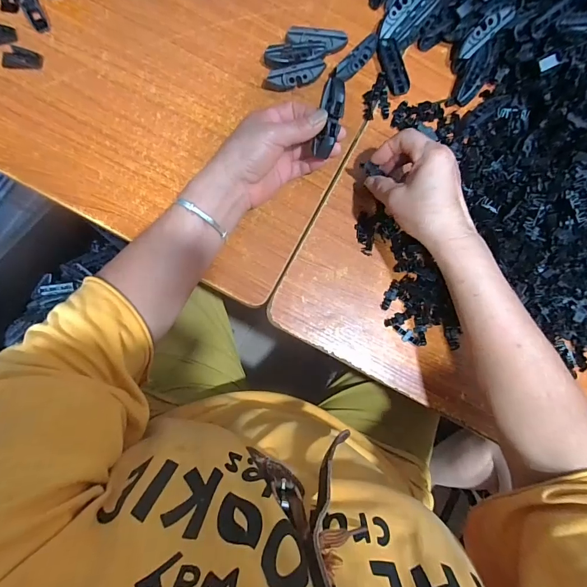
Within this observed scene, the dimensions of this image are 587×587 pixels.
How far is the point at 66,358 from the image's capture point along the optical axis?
0.27 meters

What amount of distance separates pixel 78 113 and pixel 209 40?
0.578 ft

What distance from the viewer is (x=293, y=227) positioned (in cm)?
40.5

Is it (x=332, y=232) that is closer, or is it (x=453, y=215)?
(x=453, y=215)

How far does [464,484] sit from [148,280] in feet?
2.19

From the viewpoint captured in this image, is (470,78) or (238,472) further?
(470,78)

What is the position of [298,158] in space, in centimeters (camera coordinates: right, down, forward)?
(0.5, -15.2, 40.0)

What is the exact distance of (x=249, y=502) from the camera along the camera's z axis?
0.23 m

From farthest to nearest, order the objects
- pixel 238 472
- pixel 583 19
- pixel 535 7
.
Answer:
pixel 535 7
pixel 583 19
pixel 238 472

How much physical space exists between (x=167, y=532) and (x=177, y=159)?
1.174ft

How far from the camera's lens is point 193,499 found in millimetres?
219

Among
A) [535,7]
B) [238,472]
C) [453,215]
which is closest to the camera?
[238,472]

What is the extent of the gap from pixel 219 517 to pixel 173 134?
38.4 cm

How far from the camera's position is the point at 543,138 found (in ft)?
1.30

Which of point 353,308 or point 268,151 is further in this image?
point 353,308

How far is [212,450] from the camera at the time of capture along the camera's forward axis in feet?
0.87

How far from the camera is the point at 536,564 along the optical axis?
0.23 m

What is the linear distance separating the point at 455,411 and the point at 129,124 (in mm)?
492

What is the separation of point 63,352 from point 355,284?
284 mm

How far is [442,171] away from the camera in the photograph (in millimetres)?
319

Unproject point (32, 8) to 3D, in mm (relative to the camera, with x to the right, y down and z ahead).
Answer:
(-301, -329, 412)

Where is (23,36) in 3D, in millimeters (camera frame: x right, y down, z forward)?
(-308, -293, 407)

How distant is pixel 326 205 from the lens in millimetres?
412
